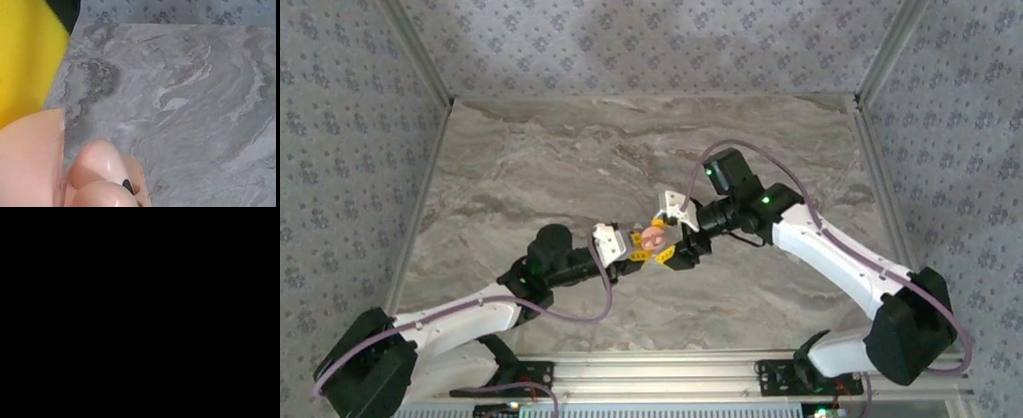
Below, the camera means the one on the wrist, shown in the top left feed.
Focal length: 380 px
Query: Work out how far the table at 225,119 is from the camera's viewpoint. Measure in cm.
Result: Approx. 42.3cm.
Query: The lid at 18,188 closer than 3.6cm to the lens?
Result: No.
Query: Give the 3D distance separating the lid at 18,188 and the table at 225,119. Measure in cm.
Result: Approx. 37.7cm.
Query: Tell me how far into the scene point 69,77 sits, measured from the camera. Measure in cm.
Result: Approx. 52.9cm.
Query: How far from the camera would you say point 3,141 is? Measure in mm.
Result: Approx. 76mm.
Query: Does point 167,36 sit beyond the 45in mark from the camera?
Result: No.
